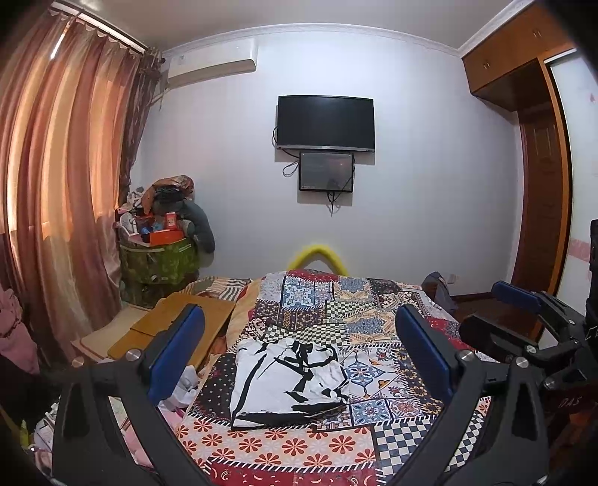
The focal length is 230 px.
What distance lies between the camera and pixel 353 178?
158.5 cm

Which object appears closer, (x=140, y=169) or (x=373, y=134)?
(x=373, y=134)

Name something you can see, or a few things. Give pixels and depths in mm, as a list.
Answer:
- wooden lap desk (160, 316): 746 mm
- patchwork bedspread (336, 321): 753 mm
- black-and-white patterned garment (288, 377): 427 mm

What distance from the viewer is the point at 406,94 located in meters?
1.471

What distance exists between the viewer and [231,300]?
3.290 ft

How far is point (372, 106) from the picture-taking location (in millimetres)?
1457

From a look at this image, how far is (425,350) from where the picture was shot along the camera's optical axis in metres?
0.079

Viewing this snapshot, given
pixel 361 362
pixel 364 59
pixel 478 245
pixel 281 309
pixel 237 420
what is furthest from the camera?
pixel 478 245

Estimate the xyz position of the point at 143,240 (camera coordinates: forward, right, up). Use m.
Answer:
(1.372, -1.114, 0.005)

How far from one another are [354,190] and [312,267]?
0.682 meters

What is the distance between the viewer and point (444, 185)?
1.608m

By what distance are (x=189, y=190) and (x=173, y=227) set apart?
0.355m

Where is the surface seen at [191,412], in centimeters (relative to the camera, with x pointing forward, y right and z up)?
(32.2, -21.4, -33.8)

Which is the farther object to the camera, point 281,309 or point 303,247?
point 303,247

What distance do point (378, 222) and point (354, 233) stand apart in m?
0.209

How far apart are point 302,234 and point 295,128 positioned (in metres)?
0.810

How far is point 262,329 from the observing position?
2.352 feet

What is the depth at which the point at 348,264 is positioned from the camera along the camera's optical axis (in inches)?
70.52
